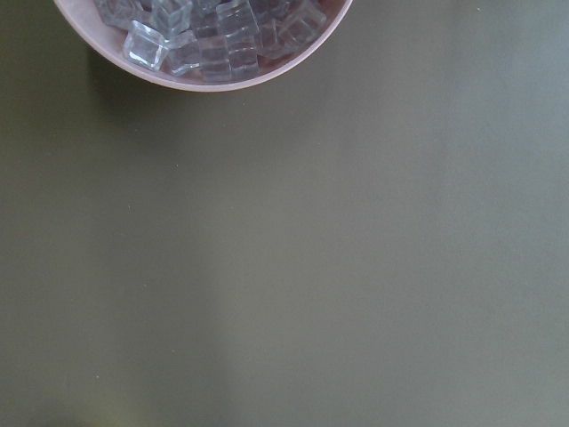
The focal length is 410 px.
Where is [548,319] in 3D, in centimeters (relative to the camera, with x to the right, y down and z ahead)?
(24.7, 10.1, 38.5)

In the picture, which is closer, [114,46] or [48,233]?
[114,46]

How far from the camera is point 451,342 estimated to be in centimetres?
38.2

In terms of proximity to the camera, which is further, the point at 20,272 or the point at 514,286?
the point at 514,286

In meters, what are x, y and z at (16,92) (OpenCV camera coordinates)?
(-0.218, -0.097, 0.332)

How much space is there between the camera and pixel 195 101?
34.3 centimetres

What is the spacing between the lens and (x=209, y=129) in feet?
1.131

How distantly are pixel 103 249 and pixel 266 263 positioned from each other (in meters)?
0.140

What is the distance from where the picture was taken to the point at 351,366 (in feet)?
1.244

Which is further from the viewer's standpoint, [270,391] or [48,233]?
[270,391]

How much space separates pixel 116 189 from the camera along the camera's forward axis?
346mm

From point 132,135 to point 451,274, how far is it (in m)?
0.304

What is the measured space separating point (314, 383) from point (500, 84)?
313mm

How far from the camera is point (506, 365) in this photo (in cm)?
38.8

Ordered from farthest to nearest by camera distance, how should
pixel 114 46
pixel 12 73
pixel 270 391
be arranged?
pixel 270 391 > pixel 12 73 > pixel 114 46

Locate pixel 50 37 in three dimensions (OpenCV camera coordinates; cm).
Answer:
(-18.9, -14.0, 32.8)

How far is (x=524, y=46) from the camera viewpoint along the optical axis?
352 millimetres

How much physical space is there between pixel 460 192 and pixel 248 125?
0.639 ft

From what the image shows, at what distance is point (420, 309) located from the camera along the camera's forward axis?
37.6 cm

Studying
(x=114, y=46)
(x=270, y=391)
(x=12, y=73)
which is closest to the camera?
(x=114, y=46)

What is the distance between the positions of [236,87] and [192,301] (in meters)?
0.197

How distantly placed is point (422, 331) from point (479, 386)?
3.19 inches

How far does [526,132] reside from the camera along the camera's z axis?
0.361m
